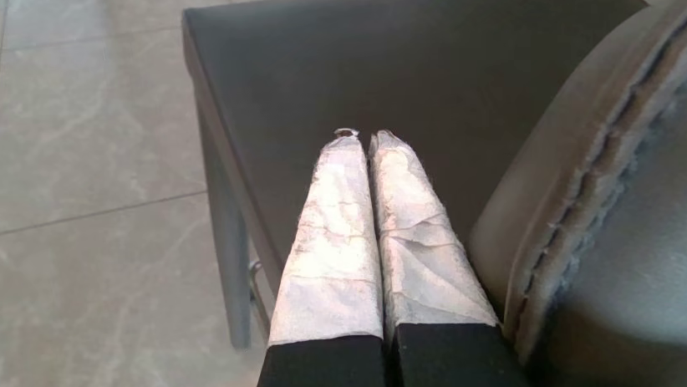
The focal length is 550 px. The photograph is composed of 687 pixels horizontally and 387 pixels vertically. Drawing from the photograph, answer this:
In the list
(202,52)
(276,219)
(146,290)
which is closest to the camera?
(276,219)

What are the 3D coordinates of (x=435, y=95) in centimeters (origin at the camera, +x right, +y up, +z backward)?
(6.4, 6.8, -37.7)

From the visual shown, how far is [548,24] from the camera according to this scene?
455mm

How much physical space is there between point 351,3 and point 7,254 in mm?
818

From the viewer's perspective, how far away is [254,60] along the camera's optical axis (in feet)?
1.289

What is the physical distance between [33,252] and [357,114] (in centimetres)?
83.1

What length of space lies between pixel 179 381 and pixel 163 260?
229 millimetres

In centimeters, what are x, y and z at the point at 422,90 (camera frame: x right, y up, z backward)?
(5.5, 7.2, -37.8)

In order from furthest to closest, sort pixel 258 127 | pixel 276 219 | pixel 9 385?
pixel 9 385
pixel 258 127
pixel 276 219

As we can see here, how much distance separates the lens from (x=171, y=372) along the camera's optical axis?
827 mm

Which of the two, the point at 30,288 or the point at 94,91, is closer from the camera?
the point at 30,288

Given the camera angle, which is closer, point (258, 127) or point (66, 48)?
point (258, 127)

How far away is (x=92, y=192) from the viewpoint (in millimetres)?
1042

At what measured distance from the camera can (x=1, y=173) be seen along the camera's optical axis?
1.052m

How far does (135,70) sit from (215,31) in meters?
0.992

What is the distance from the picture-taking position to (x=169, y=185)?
106.9 centimetres

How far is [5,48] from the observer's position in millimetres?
1321

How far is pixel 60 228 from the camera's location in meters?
0.979

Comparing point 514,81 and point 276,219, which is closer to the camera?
point 276,219

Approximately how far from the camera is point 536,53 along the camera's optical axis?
42.5 centimetres

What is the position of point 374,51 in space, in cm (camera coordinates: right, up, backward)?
(2.4, 10.8, -40.7)

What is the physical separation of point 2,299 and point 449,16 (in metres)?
0.849

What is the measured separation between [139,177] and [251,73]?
0.780 meters
